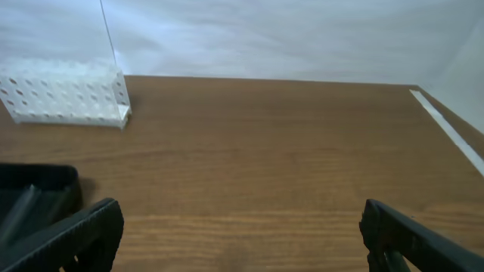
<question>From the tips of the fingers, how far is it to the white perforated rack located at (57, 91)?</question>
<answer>42.8 cm</answer>
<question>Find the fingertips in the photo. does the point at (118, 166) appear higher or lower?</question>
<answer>higher</answer>
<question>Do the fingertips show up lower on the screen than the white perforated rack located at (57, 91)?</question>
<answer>yes</answer>
